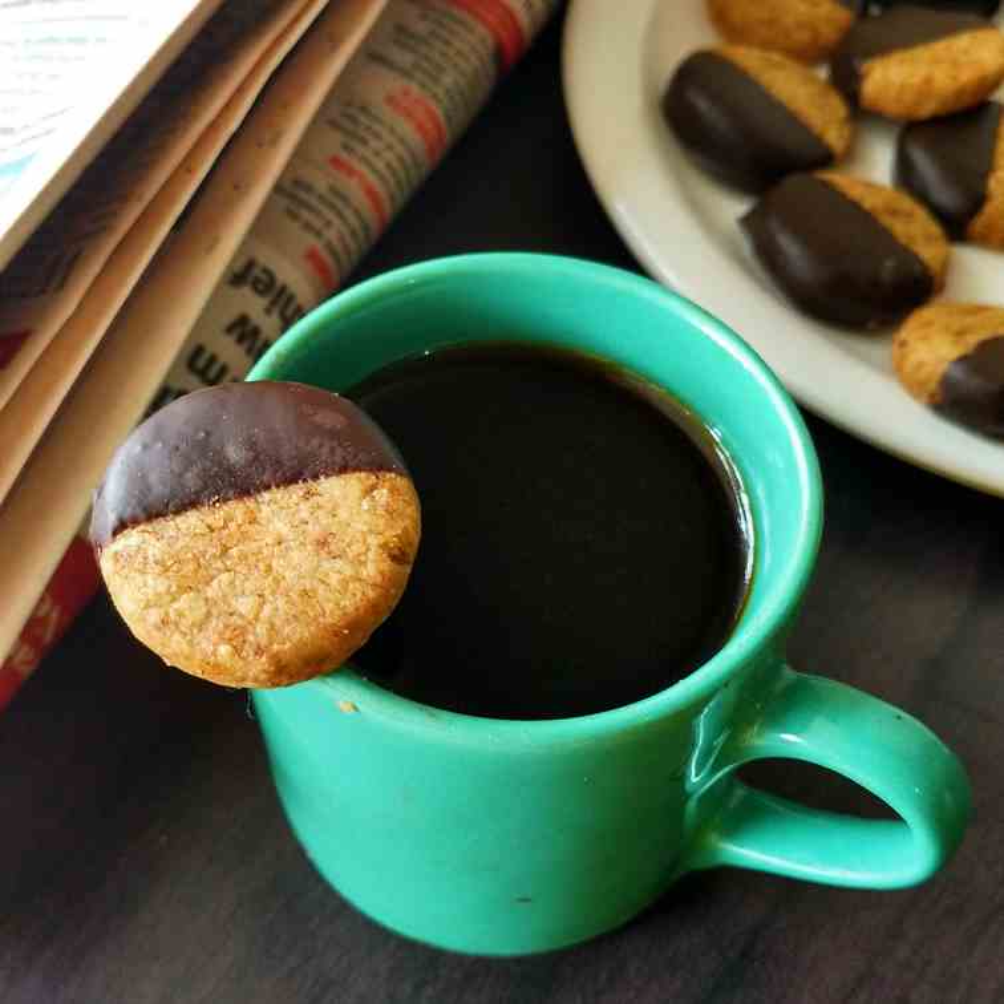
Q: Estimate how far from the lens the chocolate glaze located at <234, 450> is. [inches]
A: Looks like 9.8 inches.
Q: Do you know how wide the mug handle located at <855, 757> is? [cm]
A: Approximately 3.3 centimeters.
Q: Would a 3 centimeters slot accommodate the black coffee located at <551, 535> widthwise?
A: No
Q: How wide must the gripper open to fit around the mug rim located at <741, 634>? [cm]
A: Best guess: 7.7 centimeters.
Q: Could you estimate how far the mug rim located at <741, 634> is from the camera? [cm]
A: The mug rim located at <741, 634> sits about 24.5 centimeters away.
